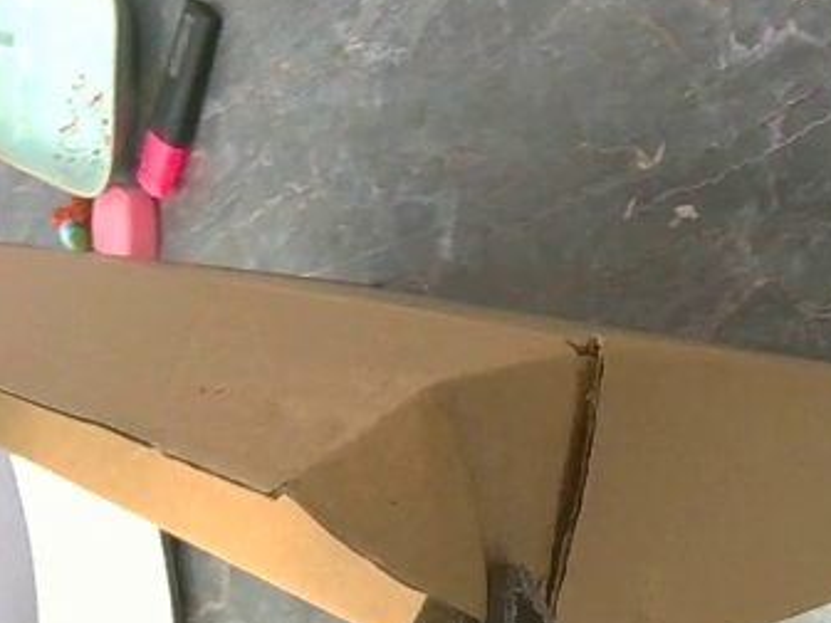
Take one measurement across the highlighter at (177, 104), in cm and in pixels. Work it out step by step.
Real span ≈ 10.6 cm
Edges: (154, 195), (203, 4)
Span in the image = √((203 − 154)² + (195 − 4)²) = 197 px
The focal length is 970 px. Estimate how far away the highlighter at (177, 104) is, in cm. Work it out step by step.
Depth = focal length × real span ÷ span in the image = 970 × 10.6 ÷ 197 = 52.2 cm
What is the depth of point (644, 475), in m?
0.167
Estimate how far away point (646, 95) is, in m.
0.334
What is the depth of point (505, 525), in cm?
14.5
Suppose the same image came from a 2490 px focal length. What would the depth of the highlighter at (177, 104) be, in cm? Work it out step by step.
Depth = focal length × real span ÷ span in the image = 2490 × 10.6 ÷ 197 = 134.0 cm
